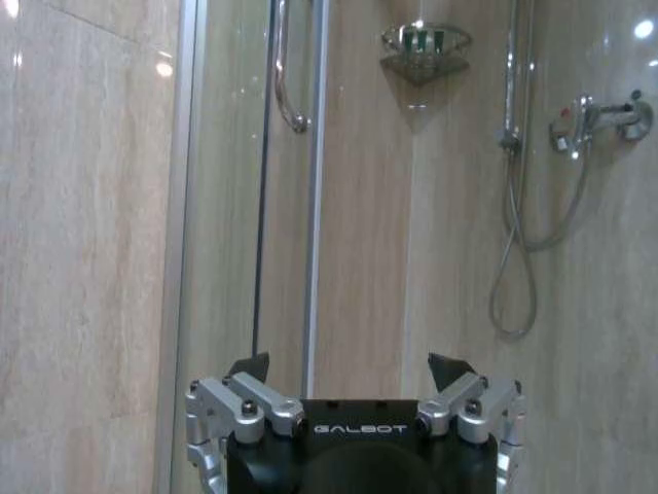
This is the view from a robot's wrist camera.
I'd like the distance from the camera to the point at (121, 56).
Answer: 68.8 cm
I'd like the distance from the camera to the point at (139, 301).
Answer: 71.3 cm
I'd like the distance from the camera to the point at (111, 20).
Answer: 67.5 cm
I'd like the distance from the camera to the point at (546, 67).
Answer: 95.7 cm
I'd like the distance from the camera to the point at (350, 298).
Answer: 110.4 cm
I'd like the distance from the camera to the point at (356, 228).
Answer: 111.6 cm
